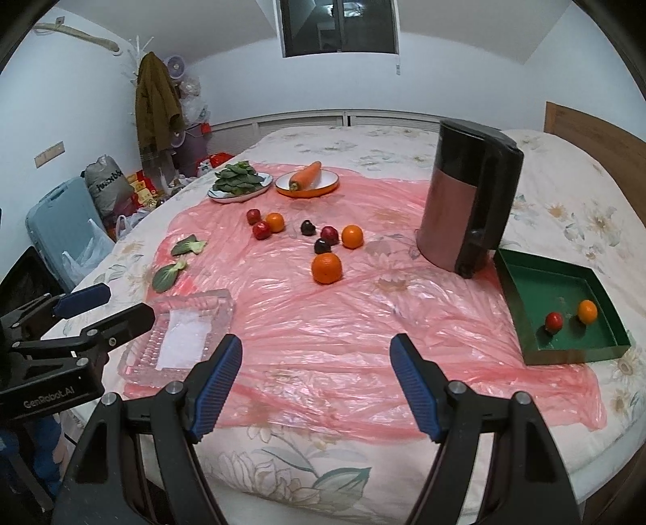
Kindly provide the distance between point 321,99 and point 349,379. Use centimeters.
Somewhere around 211.4 cm.
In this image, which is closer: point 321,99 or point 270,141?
It looks like point 270,141 is nearer.
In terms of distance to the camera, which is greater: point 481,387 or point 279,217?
I think point 279,217.
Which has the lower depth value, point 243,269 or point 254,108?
Point 243,269 sits closer.
